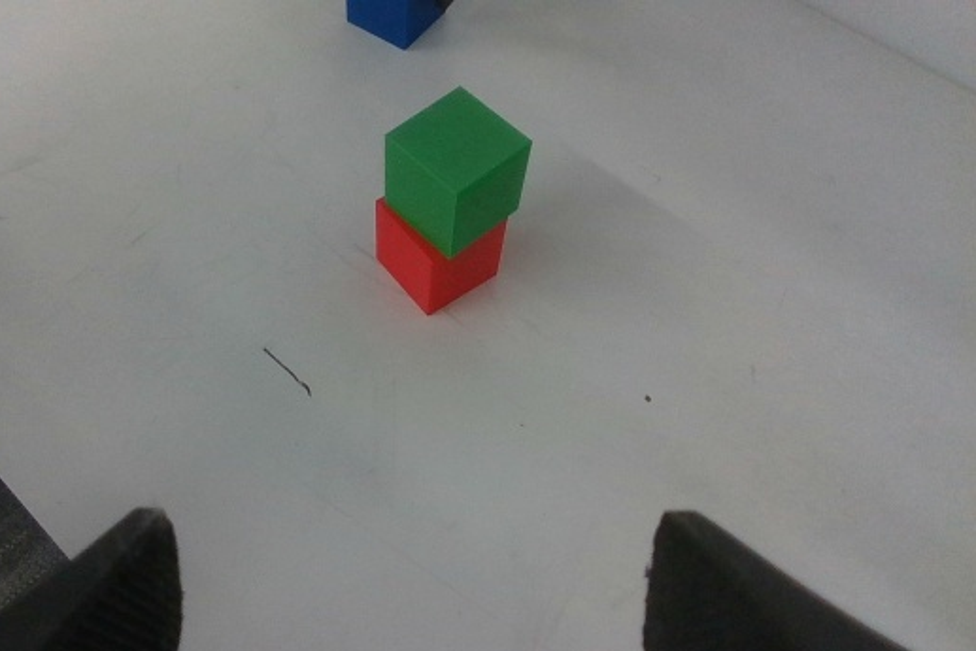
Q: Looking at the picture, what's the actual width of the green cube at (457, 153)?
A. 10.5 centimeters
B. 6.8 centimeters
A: B
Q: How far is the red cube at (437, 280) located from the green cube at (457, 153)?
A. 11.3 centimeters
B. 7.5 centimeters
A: B
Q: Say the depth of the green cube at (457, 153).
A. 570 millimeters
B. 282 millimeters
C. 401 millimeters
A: C
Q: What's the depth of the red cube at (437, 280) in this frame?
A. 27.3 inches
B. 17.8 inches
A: B
